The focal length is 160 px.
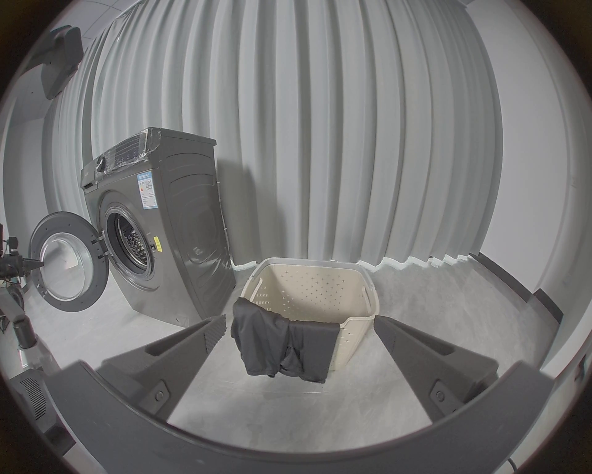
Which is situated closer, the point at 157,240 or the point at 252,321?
the point at 252,321

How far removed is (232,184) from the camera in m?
0.910

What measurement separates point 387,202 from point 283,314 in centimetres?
88.8

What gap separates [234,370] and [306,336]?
405 mm

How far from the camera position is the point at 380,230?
100.5cm

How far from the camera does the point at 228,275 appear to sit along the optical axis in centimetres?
86.9

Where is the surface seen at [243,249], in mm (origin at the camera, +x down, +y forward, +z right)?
(90, 1089, -374)

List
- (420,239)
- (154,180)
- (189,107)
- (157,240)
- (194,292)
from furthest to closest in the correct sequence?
(420,239), (189,107), (194,292), (157,240), (154,180)

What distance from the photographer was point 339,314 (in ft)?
2.153

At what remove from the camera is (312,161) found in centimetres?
88.8

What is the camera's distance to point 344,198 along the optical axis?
3.169ft

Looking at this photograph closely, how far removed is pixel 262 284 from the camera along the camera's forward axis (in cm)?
56.9

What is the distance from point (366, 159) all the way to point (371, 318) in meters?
0.835

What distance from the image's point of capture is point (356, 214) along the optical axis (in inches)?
38.04

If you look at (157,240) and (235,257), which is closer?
(157,240)

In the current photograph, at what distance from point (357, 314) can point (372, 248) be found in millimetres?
654

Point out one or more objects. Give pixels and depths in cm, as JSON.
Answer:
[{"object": "basket", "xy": [321, 293], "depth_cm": 63.4}]

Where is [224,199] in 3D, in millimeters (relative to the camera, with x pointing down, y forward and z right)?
(-224, 913, -439)
